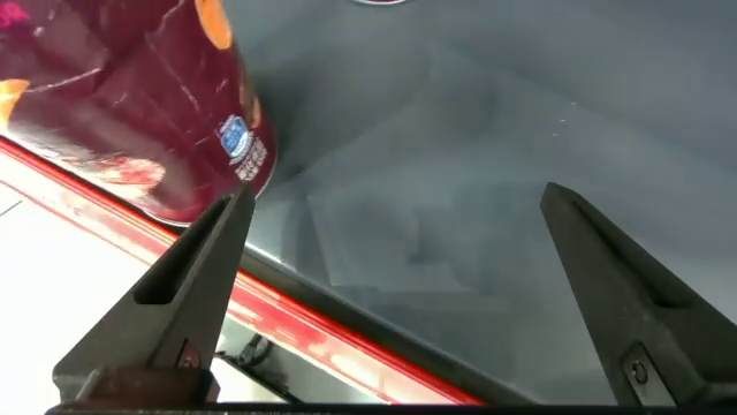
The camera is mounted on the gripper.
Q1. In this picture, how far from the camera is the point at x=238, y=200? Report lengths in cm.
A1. 11.0

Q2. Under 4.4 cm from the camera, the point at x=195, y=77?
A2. no

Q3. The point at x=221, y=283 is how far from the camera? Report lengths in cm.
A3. 9.6

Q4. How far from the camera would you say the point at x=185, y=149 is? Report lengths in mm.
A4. 104

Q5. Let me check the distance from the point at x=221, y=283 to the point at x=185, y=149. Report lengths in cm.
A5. 3.9

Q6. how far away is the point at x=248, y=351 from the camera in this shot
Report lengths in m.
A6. 0.898

